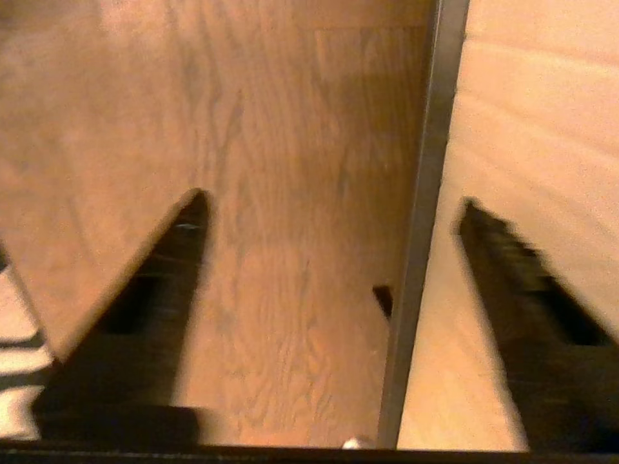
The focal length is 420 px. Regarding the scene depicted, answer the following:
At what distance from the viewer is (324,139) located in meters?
0.451

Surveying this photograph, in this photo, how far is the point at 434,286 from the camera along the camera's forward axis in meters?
0.390

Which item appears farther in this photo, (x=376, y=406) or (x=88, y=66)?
(x=376, y=406)

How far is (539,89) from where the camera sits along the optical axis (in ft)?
0.747

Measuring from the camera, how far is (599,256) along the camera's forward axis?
202mm

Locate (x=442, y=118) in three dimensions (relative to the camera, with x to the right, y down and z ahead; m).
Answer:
(0.103, -0.089, 0.329)

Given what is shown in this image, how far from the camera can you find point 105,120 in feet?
1.301

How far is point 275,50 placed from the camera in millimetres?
397

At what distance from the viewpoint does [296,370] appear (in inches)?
24.37

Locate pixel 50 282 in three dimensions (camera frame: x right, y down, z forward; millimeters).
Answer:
(-297, 58, 467)

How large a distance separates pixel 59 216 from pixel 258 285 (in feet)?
0.782

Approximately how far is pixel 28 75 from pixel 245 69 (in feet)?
0.639

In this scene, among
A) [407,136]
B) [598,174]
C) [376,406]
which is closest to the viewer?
[598,174]

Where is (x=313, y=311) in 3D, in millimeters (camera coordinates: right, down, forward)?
(5, 109, 570)

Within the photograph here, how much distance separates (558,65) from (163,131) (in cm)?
33.8

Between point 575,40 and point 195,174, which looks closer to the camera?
point 575,40

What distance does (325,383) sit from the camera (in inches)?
25.43

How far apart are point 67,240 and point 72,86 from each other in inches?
6.54

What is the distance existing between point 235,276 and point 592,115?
0.406m

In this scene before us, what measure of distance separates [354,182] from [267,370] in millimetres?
310

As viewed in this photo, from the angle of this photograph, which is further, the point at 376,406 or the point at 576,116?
the point at 376,406

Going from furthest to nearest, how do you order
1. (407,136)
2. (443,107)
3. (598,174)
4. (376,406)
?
1. (376,406)
2. (407,136)
3. (443,107)
4. (598,174)

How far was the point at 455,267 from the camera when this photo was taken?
341 millimetres
